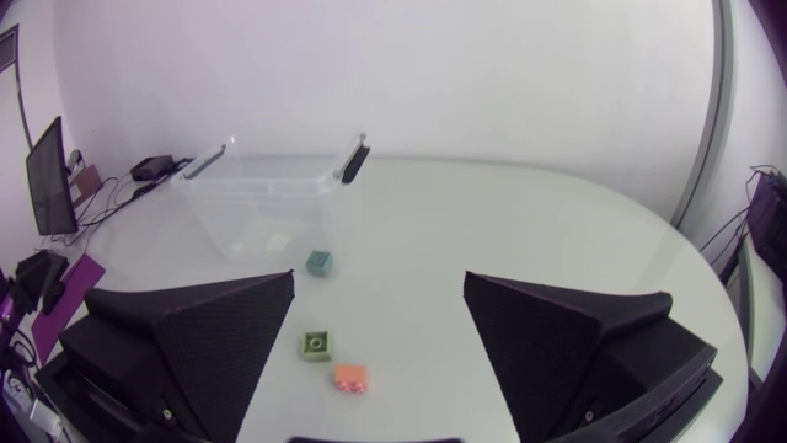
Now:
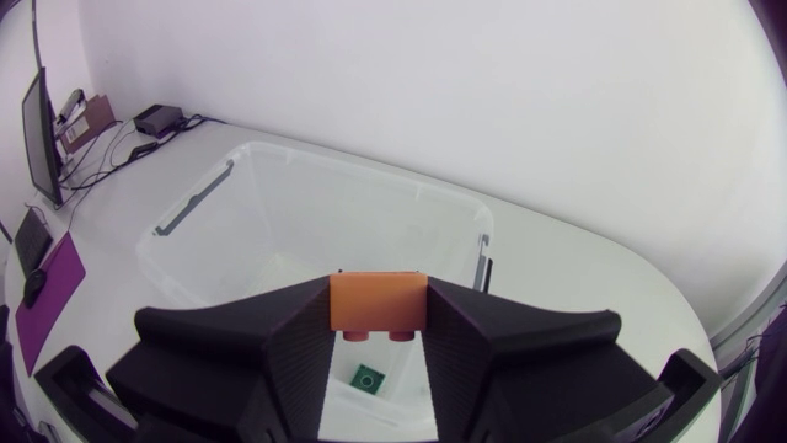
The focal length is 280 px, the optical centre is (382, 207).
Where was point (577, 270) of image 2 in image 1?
[488, 186]
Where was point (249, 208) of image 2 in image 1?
[236, 176]
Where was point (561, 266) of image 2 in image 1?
[472, 186]
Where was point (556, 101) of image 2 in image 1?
[431, 74]
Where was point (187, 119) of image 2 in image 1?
[177, 163]
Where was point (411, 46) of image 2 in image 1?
[328, 68]
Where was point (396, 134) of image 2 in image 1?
[333, 133]
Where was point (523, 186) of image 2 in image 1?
[432, 144]
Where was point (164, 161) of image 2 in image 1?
[164, 192]
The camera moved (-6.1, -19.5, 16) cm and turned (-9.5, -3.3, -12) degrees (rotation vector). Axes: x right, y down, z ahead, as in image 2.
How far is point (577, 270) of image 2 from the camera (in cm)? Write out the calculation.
In image 1: (488, 186)
Lens distortion: too large to triangulate
Depth ≈ 39.2 cm
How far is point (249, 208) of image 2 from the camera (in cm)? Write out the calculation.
In image 1: (236, 176)
Lens distortion: too large to triangulate
Depth ≈ 32.0 cm
